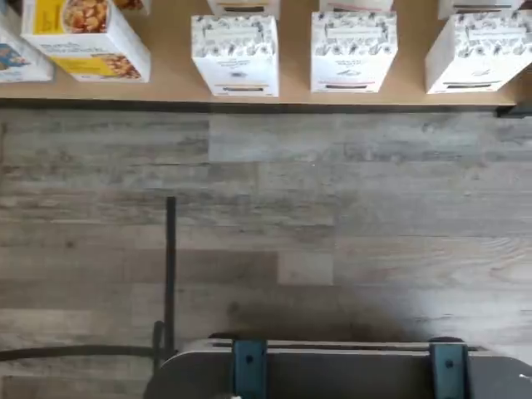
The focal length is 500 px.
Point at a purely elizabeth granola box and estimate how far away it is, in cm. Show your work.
Location: (86, 35)
Endpoints: (28, 41), (140, 41)
Size in the image = 140 - 28 = 112 px
Real size ≈ 17.7 cm
Distance from the camera = focal length * real size / size in the image = 500 * 17.7 / 112 = 79.0 cm
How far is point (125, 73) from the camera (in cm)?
87.8
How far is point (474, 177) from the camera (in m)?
0.95
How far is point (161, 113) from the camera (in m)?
1.00
